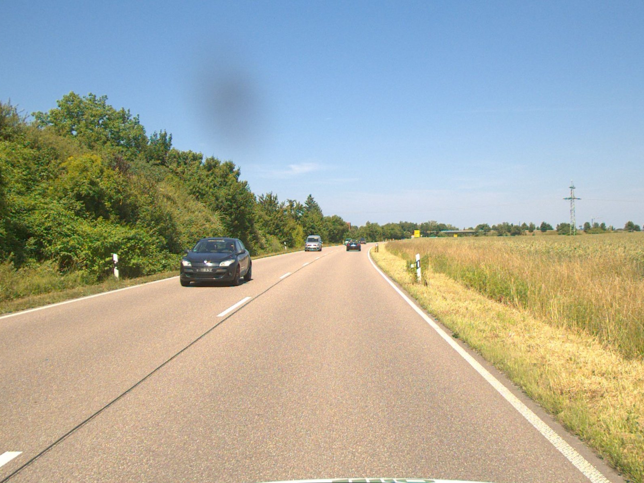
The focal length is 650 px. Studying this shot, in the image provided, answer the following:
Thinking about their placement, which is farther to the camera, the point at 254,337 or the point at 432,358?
the point at 254,337

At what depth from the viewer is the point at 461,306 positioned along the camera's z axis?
13427 mm

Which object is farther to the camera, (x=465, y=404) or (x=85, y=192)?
(x=85, y=192)

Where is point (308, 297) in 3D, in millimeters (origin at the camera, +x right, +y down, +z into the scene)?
(-336, 1356, 16552)

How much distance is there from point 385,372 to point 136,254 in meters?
19.0

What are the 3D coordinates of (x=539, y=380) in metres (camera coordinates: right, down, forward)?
(2.25, 1.37, 6.63)

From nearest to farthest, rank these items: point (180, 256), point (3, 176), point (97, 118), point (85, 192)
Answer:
point (3, 176), point (85, 192), point (180, 256), point (97, 118)

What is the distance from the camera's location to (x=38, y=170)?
94.7 ft

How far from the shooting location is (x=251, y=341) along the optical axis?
31.6ft

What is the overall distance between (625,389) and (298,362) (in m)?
3.72

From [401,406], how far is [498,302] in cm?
986

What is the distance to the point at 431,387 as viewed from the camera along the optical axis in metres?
6.65

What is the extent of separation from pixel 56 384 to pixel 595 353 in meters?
6.69

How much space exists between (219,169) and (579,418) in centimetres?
5405

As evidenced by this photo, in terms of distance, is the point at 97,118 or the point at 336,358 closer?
the point at 336,358

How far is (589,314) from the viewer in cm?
1068

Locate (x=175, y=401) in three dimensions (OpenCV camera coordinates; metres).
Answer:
(-1.38, 1.44, 6.20)

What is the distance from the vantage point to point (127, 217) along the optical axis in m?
32.0

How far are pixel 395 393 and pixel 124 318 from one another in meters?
7.23

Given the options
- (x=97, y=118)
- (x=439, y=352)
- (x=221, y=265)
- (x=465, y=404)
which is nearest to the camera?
(x=465, y=404)

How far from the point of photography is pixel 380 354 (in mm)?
8475

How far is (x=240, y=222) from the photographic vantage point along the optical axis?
186 ft

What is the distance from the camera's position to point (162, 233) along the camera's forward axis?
35.5 metres
